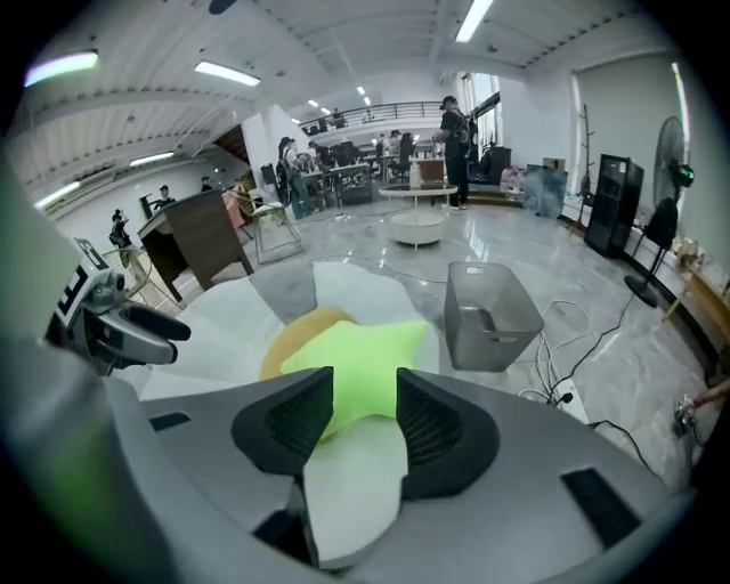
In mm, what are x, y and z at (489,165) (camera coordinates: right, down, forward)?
(2578, -2525, 2689)

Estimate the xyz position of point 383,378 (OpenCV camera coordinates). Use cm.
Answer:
(2.7, 14.0, 24.5)

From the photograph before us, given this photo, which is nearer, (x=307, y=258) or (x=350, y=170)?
(x=307, y=258)

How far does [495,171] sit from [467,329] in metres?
4.180

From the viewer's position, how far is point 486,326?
2.097ft

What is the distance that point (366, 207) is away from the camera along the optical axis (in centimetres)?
295.4

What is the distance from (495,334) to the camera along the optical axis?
0.370 meters

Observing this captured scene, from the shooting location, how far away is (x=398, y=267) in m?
1.104

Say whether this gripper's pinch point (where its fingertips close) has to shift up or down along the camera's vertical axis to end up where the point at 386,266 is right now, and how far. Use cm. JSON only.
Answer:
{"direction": "up", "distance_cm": 19.1}

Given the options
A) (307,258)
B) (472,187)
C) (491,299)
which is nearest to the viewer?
(491,299)

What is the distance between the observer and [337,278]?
658 mm

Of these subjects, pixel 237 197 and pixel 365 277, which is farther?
pixel 237 197

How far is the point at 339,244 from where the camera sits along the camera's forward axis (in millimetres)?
1581

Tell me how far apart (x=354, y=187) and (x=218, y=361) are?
3.669 meters

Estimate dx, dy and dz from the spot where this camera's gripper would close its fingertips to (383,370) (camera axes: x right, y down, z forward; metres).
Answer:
(0.035, 0.079, 0.150)

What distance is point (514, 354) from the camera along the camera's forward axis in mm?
396

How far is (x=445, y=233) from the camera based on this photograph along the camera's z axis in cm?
152.0

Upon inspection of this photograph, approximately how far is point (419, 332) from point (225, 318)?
2.056ft

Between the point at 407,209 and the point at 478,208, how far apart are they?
1155mm

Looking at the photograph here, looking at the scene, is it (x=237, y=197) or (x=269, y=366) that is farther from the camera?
(x=237, y=197)

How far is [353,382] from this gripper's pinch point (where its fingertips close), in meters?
0.171

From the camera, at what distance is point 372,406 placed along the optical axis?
236 mm

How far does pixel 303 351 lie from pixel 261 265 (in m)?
1.448

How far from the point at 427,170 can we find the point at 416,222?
7.143 ft

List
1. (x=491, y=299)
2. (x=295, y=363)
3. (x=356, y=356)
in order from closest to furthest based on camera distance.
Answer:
(x=356, y=356) < (x=295, y=363) < (x=491, y=299)

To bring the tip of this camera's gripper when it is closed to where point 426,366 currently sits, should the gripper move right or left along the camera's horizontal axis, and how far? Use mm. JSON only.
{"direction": "right", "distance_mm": 144}

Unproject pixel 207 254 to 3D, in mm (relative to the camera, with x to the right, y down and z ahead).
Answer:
(-1079, -217, 912)
